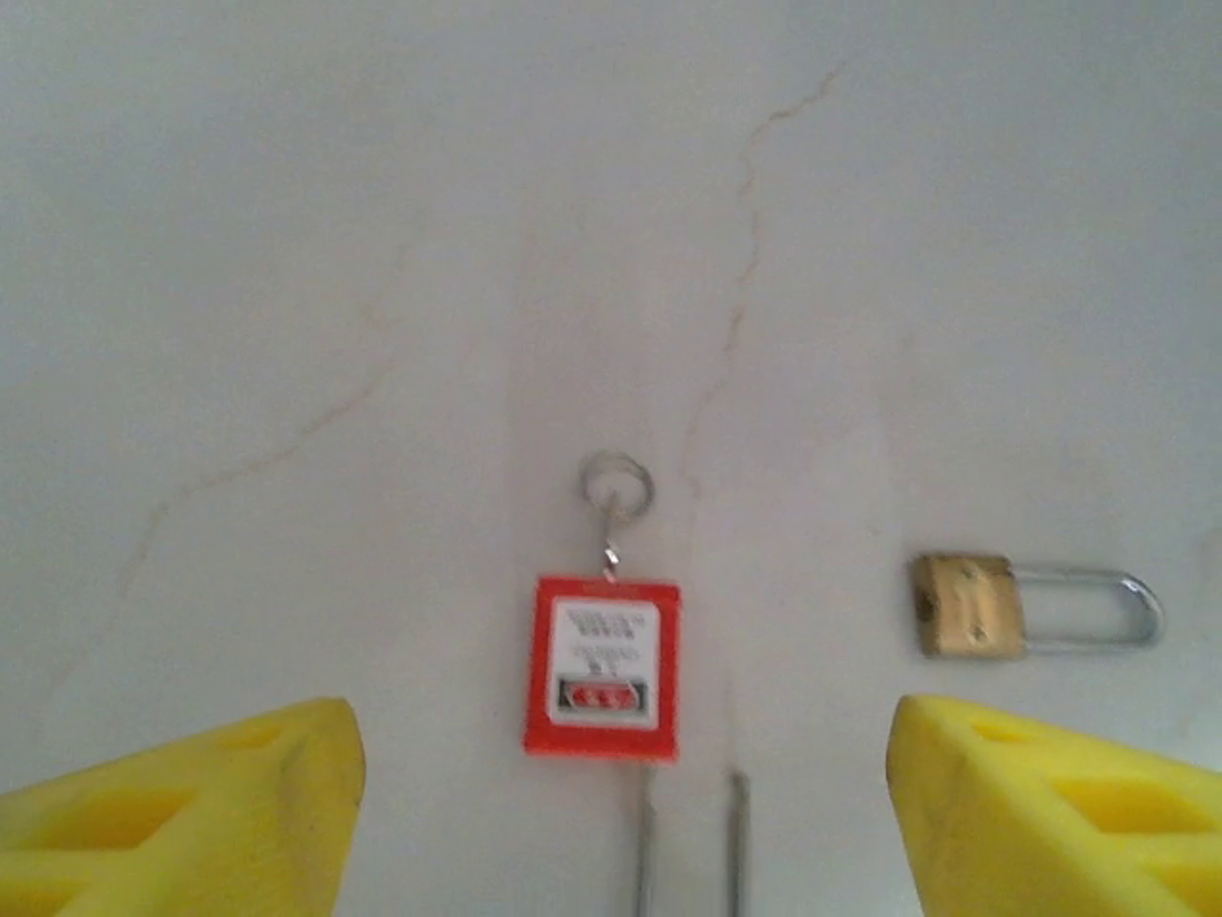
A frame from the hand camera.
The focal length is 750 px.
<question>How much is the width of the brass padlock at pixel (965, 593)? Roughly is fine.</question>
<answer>1 in</answer>
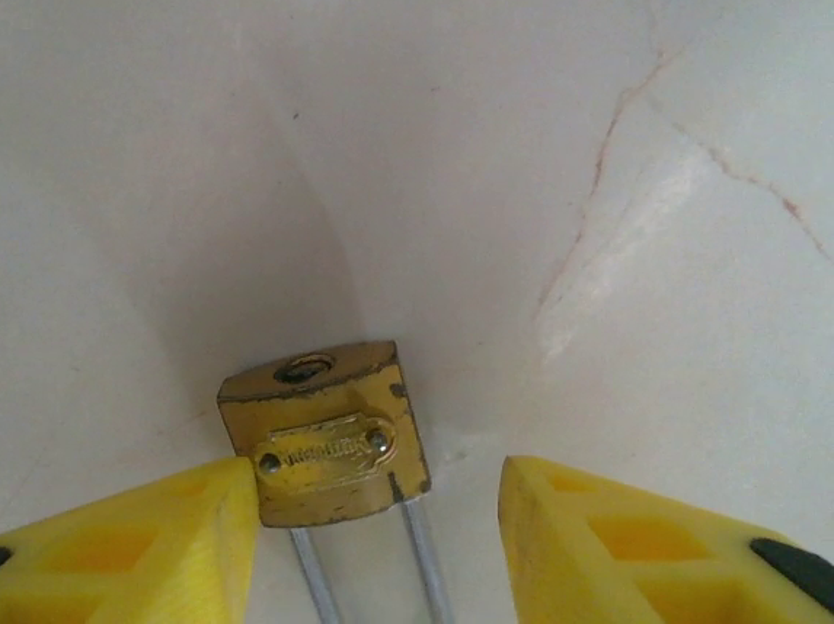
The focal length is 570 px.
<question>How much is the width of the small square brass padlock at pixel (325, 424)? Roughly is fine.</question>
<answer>1 in</answer>
